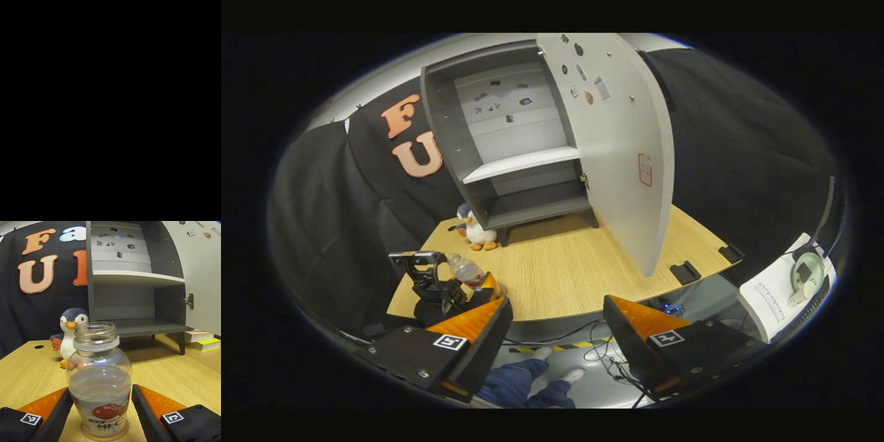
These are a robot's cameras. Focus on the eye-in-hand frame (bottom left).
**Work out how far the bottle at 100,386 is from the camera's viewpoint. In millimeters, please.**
Looks like 99mm.

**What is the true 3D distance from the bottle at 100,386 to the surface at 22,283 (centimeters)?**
It comes to 94.6cm.

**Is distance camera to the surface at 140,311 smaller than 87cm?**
yes

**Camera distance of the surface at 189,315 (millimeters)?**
375mm.

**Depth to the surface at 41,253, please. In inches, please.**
It's 24.5in away.

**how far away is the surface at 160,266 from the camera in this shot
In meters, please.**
0.513m.

